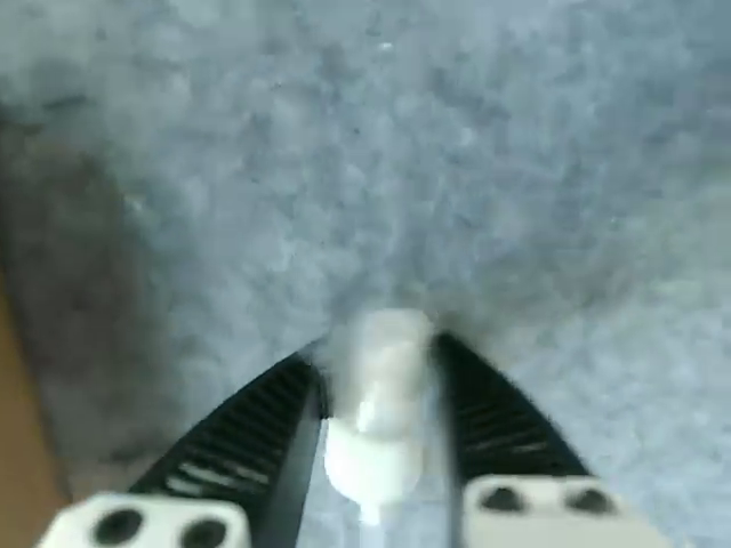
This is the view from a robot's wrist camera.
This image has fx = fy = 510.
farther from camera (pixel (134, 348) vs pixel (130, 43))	pixel (134, 348)
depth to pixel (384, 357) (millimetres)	115
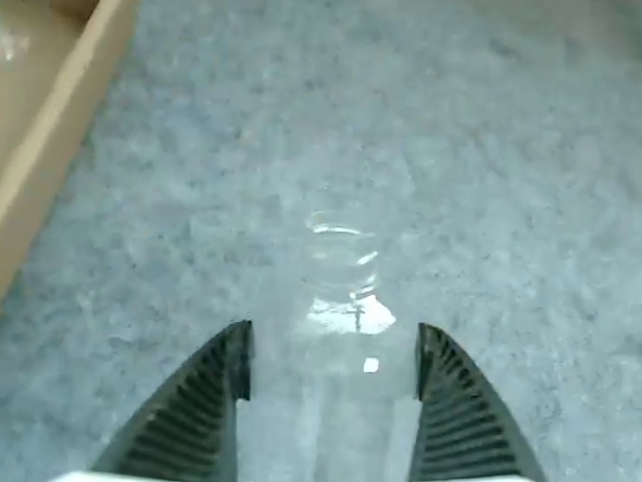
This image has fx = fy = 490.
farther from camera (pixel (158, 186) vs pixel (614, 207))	pixel (614, 207)
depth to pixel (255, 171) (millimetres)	219
